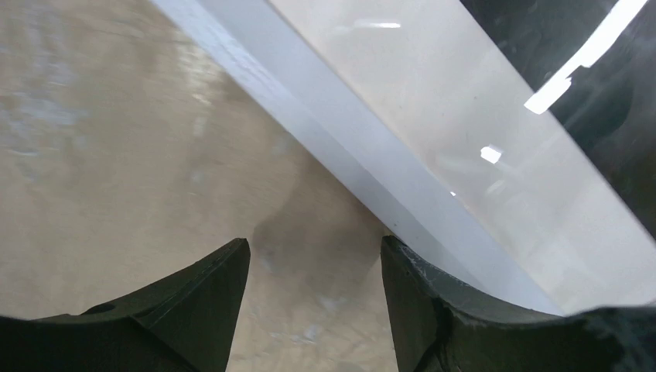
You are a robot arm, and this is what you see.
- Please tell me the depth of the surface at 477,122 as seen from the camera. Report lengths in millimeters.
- around 127 mm
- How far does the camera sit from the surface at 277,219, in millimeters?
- around 153 mm
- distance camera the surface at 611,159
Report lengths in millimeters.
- around 127 mm
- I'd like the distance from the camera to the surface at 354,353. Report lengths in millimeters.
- around 178 mm
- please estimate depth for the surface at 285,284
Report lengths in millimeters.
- around 165 mm
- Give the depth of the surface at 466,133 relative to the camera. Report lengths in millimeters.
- around 129 mm
